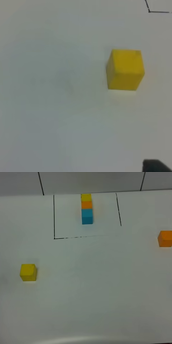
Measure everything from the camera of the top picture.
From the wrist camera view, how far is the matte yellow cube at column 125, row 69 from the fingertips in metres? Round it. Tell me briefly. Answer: Around 0.29 m, I'd say.
